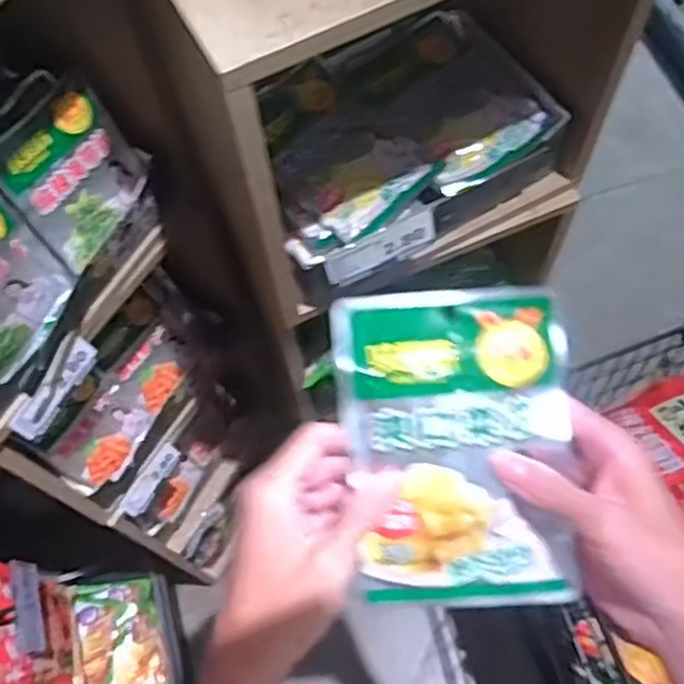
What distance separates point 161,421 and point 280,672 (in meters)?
0.55

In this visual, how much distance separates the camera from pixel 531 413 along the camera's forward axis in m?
0.38

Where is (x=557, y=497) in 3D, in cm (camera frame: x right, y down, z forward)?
(10.3, 7.4, 36.3)

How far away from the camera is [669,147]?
67.13 inches

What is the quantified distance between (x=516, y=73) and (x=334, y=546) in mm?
446

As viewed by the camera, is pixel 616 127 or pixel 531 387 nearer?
pixel 531 387

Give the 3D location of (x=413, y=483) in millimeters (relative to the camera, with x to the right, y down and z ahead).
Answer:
(36, 71, 378)

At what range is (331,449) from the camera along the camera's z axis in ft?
1.25

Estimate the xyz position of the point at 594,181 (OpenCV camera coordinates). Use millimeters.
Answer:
(539, -343, 1601)

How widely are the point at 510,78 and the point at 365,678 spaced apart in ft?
3.60

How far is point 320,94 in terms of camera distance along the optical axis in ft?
2.05

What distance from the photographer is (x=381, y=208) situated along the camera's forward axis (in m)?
0.59

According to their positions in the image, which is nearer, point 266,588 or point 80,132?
point 266,588

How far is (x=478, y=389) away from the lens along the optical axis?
1.237 feet

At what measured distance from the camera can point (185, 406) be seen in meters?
0.91

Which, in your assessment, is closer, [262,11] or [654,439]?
[262,11]

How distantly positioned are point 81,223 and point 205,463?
2.028 ft

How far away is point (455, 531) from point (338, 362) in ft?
0.34

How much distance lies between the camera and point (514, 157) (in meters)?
0.61

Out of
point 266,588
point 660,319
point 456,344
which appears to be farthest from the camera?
point 660,319

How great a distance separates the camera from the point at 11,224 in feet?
1.79

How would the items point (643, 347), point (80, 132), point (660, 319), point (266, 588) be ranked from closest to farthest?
point (266, 588) < point (80, 132) < point (643, 347) < point (660, 319)

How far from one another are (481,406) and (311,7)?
0.22 metres
